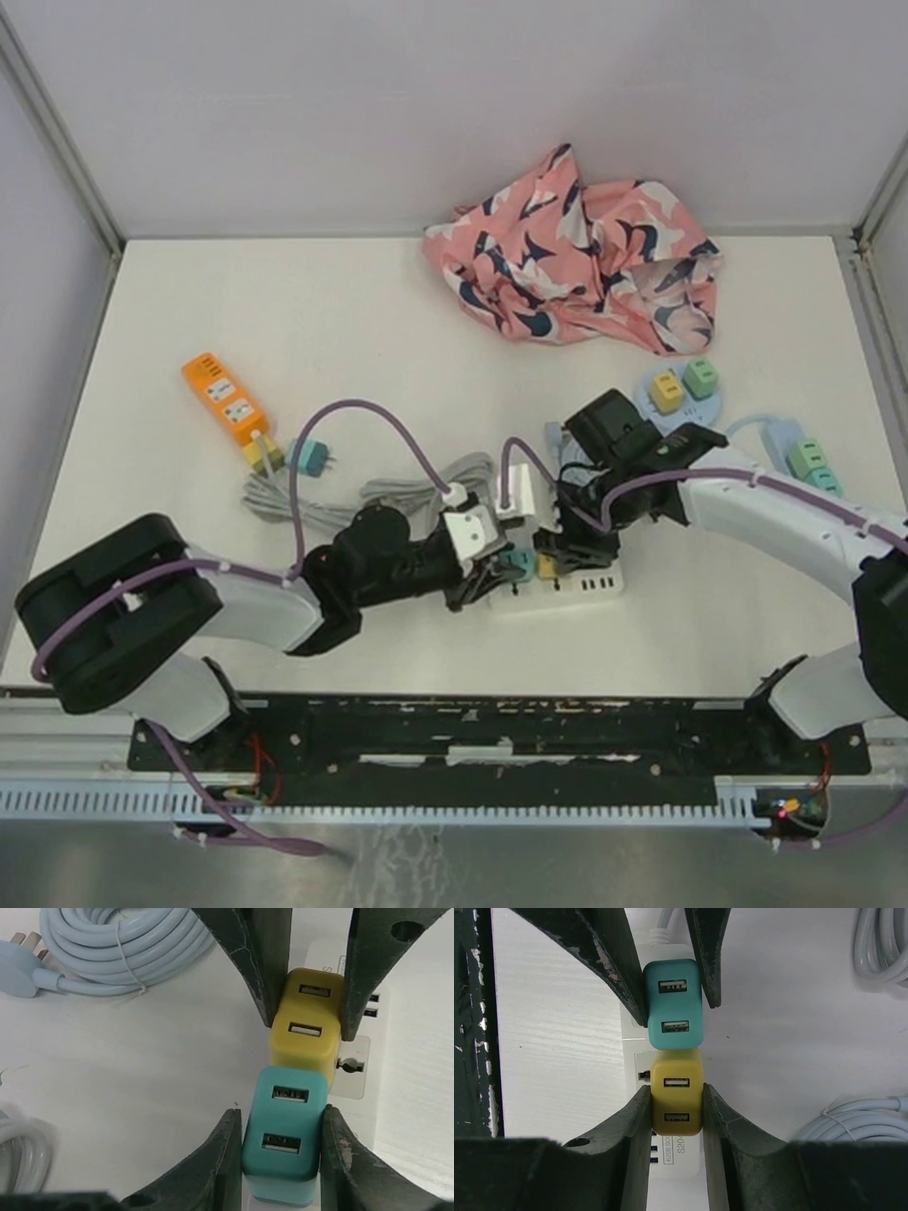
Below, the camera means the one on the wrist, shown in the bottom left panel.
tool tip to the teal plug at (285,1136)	18 mm
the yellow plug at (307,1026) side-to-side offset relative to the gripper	10 mm to the right
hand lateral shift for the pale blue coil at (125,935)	86 mm to the left
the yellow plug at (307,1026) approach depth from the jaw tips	24 mm
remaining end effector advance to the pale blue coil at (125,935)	112 mm
